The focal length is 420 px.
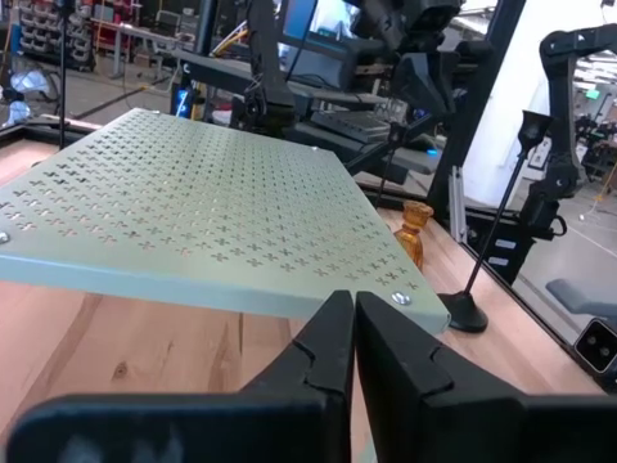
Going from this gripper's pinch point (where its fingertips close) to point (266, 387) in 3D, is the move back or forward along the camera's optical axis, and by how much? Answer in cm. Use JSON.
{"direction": "back", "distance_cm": 5.0}

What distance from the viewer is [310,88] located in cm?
123.7

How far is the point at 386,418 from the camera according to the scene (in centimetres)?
7.7

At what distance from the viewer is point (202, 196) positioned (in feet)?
0.801

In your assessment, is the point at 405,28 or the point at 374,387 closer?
the point at 374,387

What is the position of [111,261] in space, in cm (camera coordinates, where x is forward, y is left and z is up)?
(16.7, 7.8, -1.2)

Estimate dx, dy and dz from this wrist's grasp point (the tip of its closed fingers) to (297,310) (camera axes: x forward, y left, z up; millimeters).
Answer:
(69, 17, -14)

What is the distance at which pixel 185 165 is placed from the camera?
28.2 cm

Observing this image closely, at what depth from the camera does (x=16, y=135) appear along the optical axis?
62.2 centimetres

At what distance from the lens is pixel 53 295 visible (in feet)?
1.100

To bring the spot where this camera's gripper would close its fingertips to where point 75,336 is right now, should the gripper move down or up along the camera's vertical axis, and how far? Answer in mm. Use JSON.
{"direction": "down", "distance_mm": 56}

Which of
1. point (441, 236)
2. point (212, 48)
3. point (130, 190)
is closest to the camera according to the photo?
point (130, 190)

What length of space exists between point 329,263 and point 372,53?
33.9cm

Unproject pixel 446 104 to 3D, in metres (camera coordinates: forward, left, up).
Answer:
(0.468, -0.157, 0.143)

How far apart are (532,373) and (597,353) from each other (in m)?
0.097

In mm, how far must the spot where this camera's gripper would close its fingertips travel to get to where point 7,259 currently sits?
132

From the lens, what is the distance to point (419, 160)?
98.6 centimetres

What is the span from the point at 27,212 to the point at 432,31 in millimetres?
443

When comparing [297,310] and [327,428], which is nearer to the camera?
[327,428]

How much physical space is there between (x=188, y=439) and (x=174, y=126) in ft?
1.164

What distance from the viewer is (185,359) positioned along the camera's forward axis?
0.310 m

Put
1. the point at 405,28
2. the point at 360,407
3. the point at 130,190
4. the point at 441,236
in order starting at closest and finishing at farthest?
the point at 130,190 → the point at 360,407 → the point at 405,28 → the point at 441,236

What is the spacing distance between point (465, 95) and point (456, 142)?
0.083 meters

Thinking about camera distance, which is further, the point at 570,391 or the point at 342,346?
the point at 570,391

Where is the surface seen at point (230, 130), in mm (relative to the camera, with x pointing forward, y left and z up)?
(404, 75, 97)

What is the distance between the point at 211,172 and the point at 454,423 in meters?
0.257

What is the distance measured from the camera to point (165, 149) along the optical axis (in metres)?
0.300
